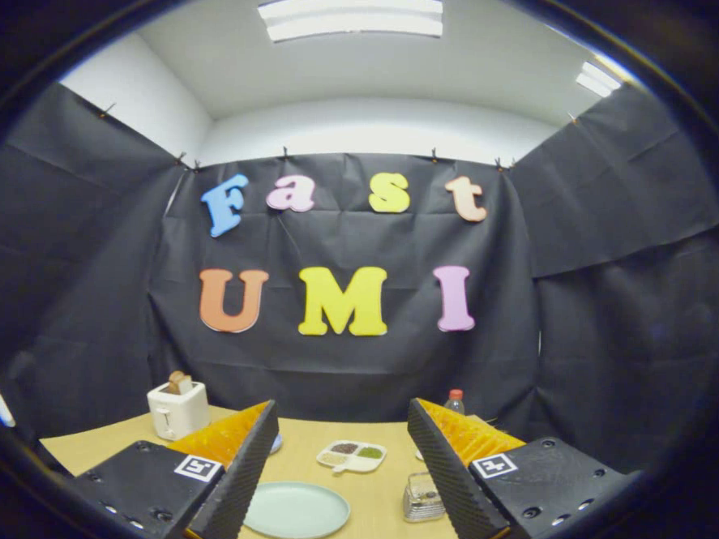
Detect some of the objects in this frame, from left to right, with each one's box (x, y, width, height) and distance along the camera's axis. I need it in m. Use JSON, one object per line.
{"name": "black curtain", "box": [151, 154, 386, 267], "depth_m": 1.166}
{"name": "orange letter", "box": [199, 268, 69, 65], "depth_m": 1.040}
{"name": "blue letter", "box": [201, 173, 48, 64], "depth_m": 1.165}
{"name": "pink letter", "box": [266, 175, 49, 37], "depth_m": 1.188}
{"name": "yellow letter", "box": [298, 267, 89, 69], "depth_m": 1.061}
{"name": "white divided dish", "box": [316, 440, 71, 33], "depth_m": 0.496}
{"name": "yellow letter", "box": [369, 173, 41, 40], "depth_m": 1.195}
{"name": "pink letter", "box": [433, 266, 42, 66], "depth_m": 1.064}
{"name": "bottle with red cap", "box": [444, 389, 21, 26], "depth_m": 0.516}
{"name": "orange letter", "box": [445, 176, 42, 46], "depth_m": 1.189}

